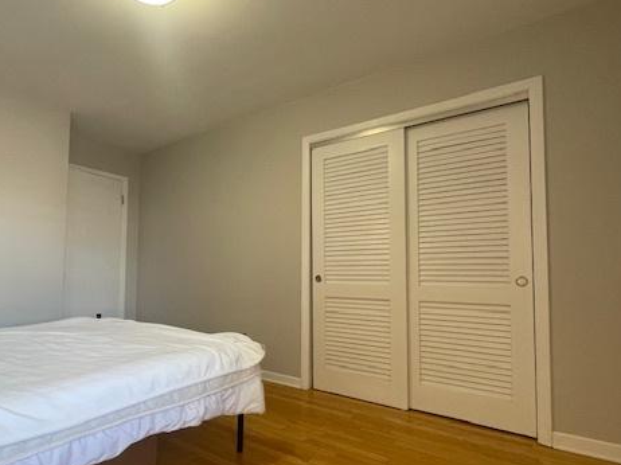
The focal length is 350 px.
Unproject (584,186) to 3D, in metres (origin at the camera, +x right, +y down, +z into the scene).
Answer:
(1.42, -0.23, 2.04)

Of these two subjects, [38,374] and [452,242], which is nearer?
[38,374]

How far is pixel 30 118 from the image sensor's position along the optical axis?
2.71m

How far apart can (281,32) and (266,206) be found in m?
1.34

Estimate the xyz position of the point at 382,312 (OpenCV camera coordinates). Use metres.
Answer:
(0.50, 0.59, 2.56)

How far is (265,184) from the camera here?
3123mm

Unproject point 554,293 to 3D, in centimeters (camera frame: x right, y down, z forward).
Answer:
(131, 35, 204)

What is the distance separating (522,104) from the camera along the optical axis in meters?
2.28

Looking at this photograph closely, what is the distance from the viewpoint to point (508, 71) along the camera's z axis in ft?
7.48

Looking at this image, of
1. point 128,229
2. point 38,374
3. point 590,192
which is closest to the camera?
point 38,374

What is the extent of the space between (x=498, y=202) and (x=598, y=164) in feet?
1.54

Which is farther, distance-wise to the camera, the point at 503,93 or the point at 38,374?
the point at 503,93

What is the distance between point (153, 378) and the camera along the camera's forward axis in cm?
119

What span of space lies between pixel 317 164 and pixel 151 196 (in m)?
2.17

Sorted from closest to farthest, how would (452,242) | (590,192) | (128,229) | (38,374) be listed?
(38,374) < (590,192) < (452,242) < (128,229)

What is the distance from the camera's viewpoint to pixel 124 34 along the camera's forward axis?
2107mm

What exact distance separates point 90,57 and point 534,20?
2.74m

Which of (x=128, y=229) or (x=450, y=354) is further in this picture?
(x=128, y=229)

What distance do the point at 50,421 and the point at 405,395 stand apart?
2145 mm

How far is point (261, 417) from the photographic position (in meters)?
2.15

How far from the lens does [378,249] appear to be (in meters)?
2.61

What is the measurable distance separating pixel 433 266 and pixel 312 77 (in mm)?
1629

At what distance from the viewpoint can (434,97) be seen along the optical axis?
248 centimetres
